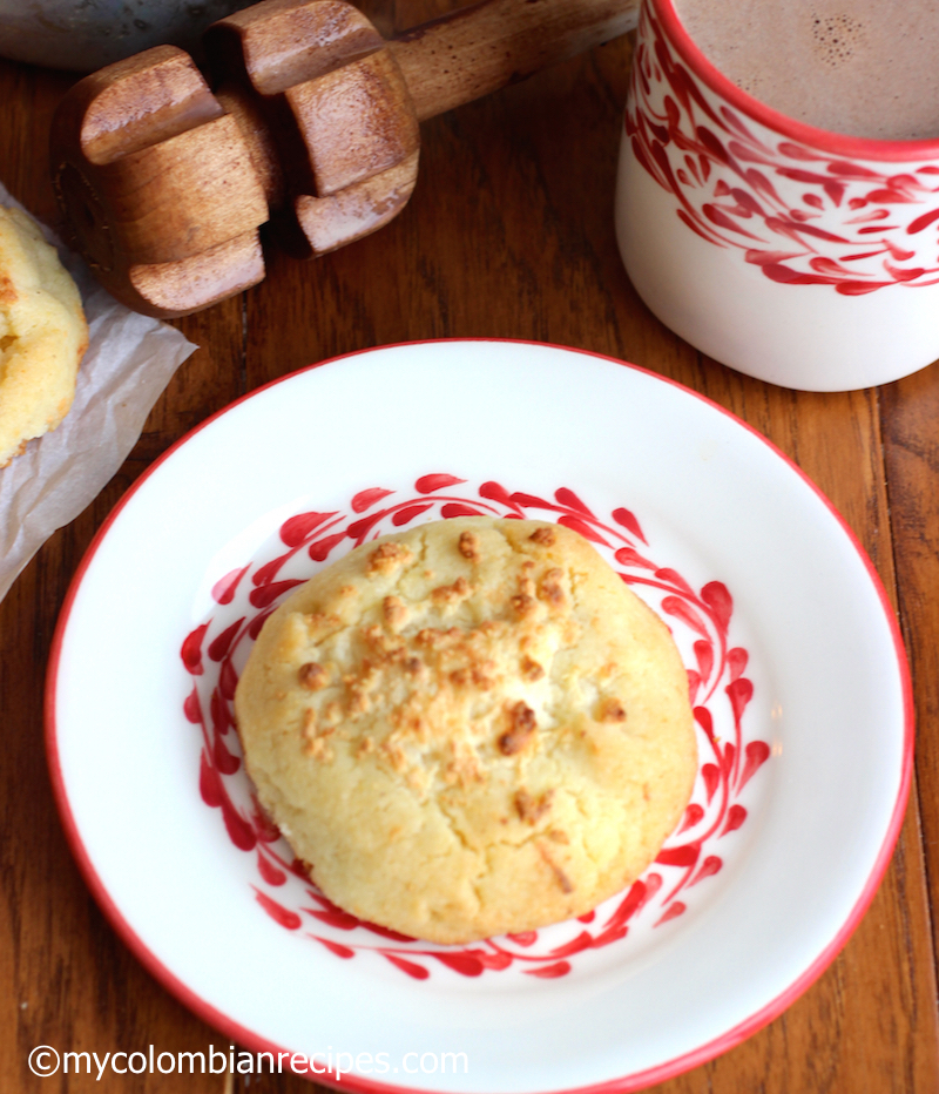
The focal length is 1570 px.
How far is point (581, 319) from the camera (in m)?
0.365
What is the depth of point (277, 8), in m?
0.325
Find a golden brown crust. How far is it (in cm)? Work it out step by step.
Position in the image: (468, 729)
Opposite edges: (236, 704), (694, 754)
Apparent size = sqrt((694 - 236)**2 + (754 - 704)**2) = 461 px
Real size ~ 8.8 cm
Distance from the camera = focal length * real size / apparent size = 1570 * 8.8 / 461 = 30.0 cm
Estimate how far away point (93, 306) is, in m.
0.361
